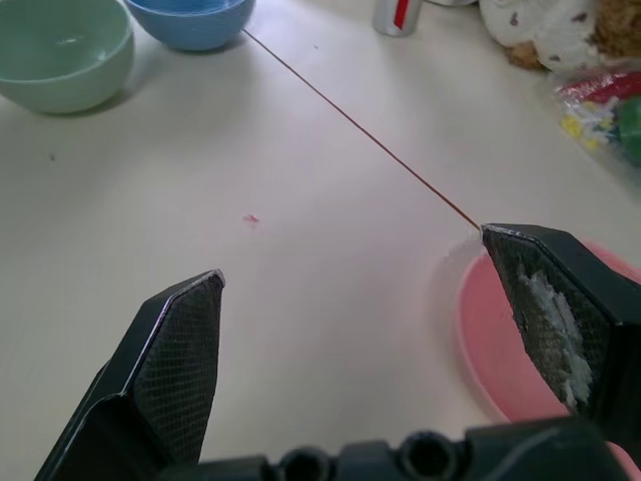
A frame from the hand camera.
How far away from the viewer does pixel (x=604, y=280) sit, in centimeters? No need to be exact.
6 cm
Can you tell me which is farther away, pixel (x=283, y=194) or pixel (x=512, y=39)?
pixel (x=512, y=39)
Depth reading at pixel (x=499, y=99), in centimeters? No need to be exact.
39 cm
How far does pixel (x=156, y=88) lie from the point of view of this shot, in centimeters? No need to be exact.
37 cm
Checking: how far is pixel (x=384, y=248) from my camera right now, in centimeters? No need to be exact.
29 cm
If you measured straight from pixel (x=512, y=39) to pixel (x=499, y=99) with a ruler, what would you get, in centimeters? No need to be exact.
7 cm
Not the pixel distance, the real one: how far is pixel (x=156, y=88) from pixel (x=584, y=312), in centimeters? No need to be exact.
39 cm
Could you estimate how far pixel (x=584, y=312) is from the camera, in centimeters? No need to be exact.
6 cm
